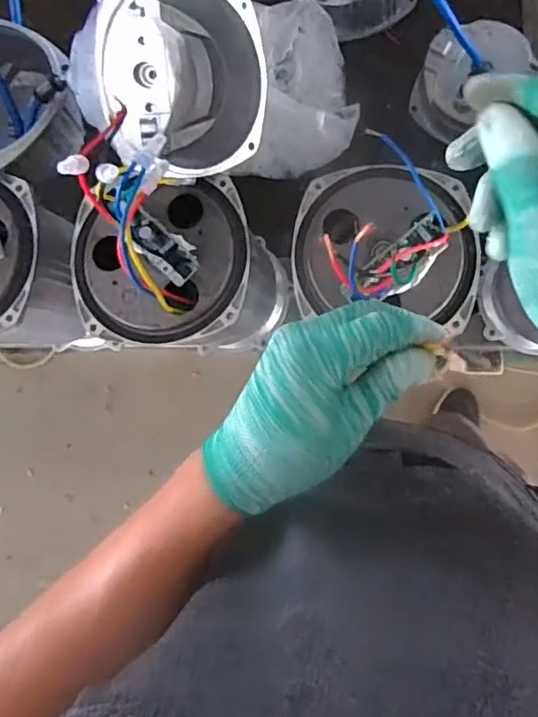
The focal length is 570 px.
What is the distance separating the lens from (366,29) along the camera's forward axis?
0.602 meters

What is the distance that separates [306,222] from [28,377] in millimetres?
1460

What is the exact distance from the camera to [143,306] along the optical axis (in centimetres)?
42.3

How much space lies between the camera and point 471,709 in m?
0.230

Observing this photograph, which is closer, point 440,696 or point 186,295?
point 440,696

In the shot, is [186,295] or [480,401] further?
[480,401]

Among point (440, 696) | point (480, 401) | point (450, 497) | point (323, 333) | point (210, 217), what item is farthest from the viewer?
point (480, 401)

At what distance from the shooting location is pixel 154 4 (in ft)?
1.338

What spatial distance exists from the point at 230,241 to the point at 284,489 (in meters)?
0.183

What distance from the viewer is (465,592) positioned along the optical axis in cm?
29.1

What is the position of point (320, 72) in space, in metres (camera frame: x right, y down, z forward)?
(0.056, -0.320, 0.594)

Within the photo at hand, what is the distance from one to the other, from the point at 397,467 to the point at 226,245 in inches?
7.74

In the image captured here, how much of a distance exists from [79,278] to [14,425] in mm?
1426

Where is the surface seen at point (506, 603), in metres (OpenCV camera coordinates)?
(0.115, 0.116, 0.283)

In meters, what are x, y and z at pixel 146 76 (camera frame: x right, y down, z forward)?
(-0.093, -0.216, 0.420)

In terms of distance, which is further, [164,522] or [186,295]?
[186,295]

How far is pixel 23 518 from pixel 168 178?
1.609 meters

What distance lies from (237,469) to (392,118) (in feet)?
1.542

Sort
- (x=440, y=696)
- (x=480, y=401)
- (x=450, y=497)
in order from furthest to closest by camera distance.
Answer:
1. (x=480, y=401)
2. (x=450, y=497)
3. (x=440, y=696)

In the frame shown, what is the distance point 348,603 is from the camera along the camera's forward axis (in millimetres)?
277

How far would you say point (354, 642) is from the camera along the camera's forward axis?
0.843ft

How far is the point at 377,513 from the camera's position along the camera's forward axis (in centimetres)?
34.4

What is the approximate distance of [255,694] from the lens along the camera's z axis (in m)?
0.233
